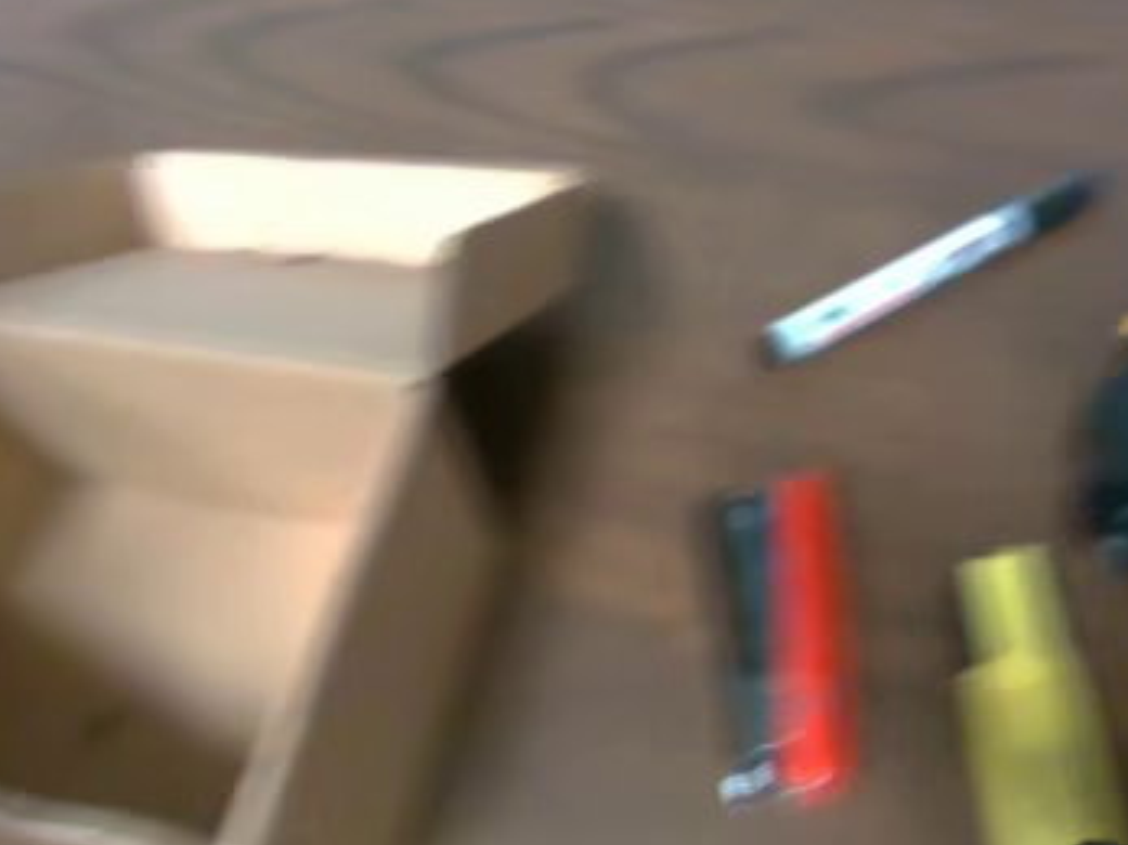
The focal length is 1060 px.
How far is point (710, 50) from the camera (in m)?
0.47
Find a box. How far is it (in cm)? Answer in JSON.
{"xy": [95, 609], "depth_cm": 39.4}
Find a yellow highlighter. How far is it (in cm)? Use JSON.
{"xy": [1041, 762], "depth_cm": 29.6}
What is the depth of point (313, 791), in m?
0.27
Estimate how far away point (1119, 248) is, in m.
0.38
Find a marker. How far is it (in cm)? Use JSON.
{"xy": [1035, 216], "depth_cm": 38.4}
